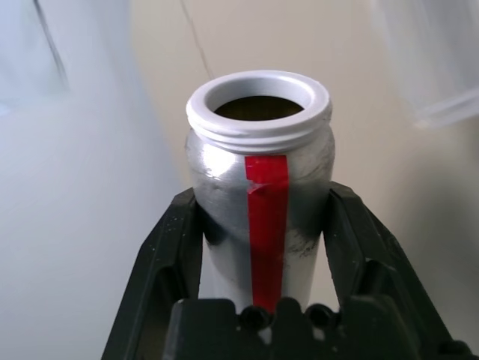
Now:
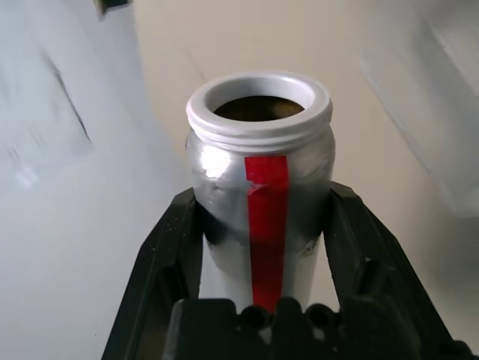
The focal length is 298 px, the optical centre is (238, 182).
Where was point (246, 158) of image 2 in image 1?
moved
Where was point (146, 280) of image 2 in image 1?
on the gripper
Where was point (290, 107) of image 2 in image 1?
moved
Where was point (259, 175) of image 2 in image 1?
moved
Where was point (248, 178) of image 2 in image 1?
moved
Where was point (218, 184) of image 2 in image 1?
moved
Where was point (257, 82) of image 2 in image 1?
moved
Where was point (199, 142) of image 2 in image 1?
moved
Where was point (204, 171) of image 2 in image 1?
moved
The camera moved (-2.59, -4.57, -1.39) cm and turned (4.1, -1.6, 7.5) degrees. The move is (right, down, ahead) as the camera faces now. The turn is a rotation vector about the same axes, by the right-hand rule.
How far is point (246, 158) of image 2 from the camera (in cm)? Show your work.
Match in image 1: it moved, so can't triangulate
Estimated depth ~ 8.5 cm
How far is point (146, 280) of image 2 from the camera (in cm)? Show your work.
Match in image 1: it moves with the camera, so can't triangulate
Estimated depth ~ 7.6 cm
